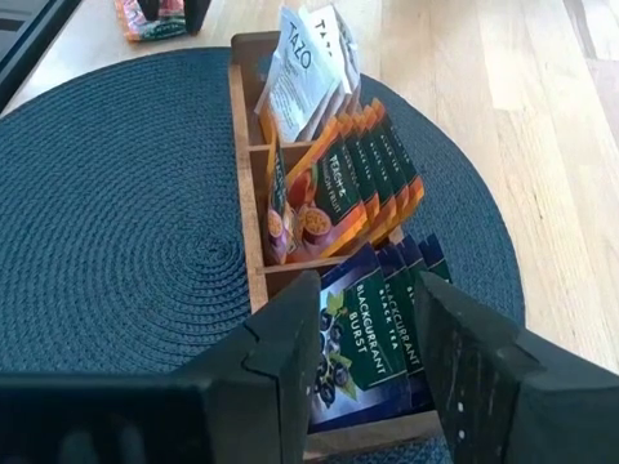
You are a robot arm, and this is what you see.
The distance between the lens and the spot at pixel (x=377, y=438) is 15 cm.
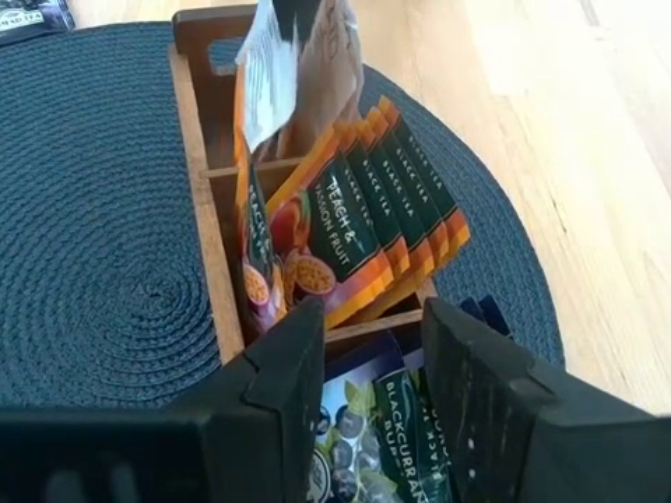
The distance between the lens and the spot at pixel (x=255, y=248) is 16 cm.
